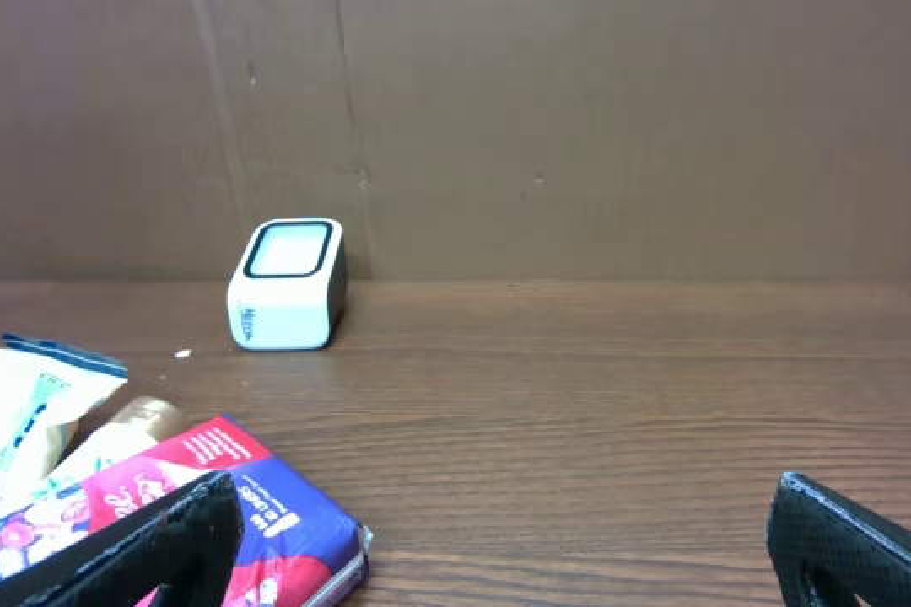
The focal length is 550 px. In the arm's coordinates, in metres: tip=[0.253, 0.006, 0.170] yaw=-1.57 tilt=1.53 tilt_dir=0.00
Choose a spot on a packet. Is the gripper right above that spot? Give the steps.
Packet: pixel (39, 381)
Going straight down, the gripper lands: below the image
Gap right in the image: about -0.306 m
Gap up in the image: about 0.222 m
Image right, in the arm's axes = (cos(yaw), sin(yaw)) = (cos(-1.57), sin(-1.57)) = (0.001, -1.000)
Image up, in the arm's axes = (-sin(yaw), cos(yaw)) = (1.000, 0.001)
Move = gap right * image right + gap up * image up = -0.306 * (0.001, -1.000) + 0.222 * (1.000, 0.001) = (0.222, 0.306) m
Goal = tip + move = (0.253, 0.006) + (0.222, 0.306) = (0.475, 0.312) m
Distance to move = sqrt(0.222^2 + 0.306^2) = 0.378 m
Lined up (within 0.02 m)? 0.378 >= 0.02, so no
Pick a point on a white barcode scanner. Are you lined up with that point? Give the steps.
White barcode scanner: pixel (291, 279)
Going straight down, the gripper lands: below the image
Gap right in the image: about -0.196 m
Gap up in the image: about 0.380 m
Image right, in the arm's axes = (cos(yaw), sin(yaw)) = (cos(-1.57), sin(-1.57)) = (0.001, -1.000)
Image up, in the arm's axes = (-sin(yaw), cos(yaw)) = (1.000, 0.001)
Move = gap right * image right + gap up * image up = -0.196 * (0.001, -1.000) + 0.380 * (1.000, 0.001) = (0.380, 0.196) m
Goal = tip + move = (0.253, 0.006) + (0.380, 0.196) = (0.633, 0.202) m
Distance to move = sqrt(0.380^2 + 0.196^2) = 0.428 m
Lined up (within 0.02 m)? 0.428 >= 0.02, so no
